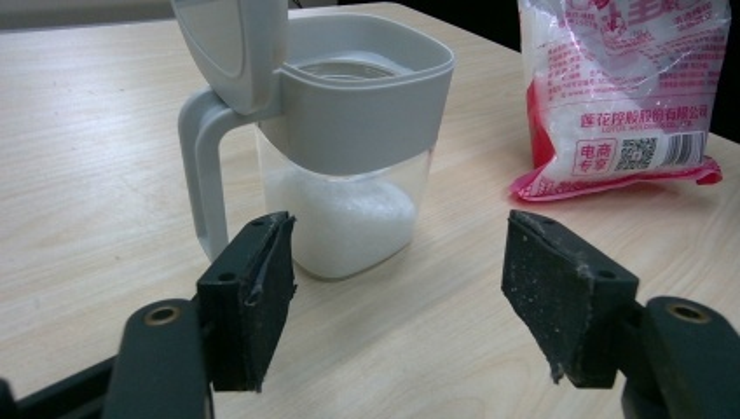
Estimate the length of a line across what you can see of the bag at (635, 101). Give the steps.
Physical span ≈ 12.2 cm
Opposite edges: (527, 101), (712, 101)
Span in the image = 712 − 527 = 185 px
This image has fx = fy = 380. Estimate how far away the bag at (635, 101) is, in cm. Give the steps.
Distance = focal length × physical span / span in the image = 380 × 12.2 / 185 = 25.1 cm
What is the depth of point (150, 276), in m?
0.186
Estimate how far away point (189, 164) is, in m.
0.148
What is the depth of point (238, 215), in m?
0.224
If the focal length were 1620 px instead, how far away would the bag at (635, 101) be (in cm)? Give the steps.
Distance = focal length × physical span / span in the image = 1620 × 12.2 / 185 = 106.8 cm
